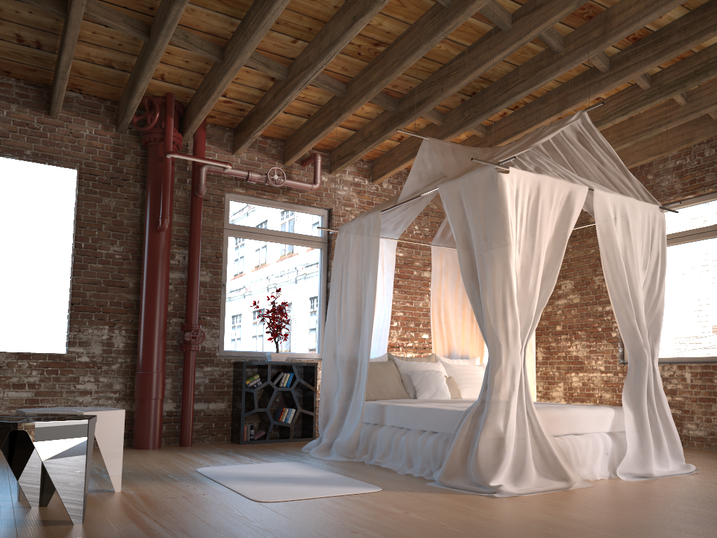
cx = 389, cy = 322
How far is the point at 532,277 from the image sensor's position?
162 inches

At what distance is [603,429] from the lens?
4.62 meters

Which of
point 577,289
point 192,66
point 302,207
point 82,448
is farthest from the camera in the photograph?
point 577,289

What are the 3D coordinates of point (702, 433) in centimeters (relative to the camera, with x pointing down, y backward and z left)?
(115, -638, -324)

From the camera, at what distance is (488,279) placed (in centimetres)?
406

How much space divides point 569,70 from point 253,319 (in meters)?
4.00

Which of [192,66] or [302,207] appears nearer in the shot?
[192,66]

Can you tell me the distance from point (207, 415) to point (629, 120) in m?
5.43

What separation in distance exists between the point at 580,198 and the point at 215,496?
3.16m

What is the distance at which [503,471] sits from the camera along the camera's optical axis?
3.77 metres

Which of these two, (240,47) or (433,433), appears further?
(240,47)

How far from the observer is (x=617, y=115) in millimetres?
6034

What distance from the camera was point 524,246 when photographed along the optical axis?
4.16m

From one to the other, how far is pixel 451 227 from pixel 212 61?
108 inches

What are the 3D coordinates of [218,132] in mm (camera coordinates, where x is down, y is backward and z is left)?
(-2041, -6648, 1844)

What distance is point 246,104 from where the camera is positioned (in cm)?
619

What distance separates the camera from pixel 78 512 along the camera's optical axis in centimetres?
290

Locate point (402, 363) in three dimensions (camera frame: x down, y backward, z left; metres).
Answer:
(0.39, -5.98, -0.13)

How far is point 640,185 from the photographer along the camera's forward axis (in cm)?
488

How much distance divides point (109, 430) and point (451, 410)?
7.25ft

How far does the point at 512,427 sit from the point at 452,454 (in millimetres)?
425

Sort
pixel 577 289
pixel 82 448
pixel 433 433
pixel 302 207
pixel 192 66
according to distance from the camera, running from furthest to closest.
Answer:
pixel 577 289
pixel 302 207
pixel 192 66
pixel 433 433
pixel 82 448

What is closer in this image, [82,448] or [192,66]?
[82,448]
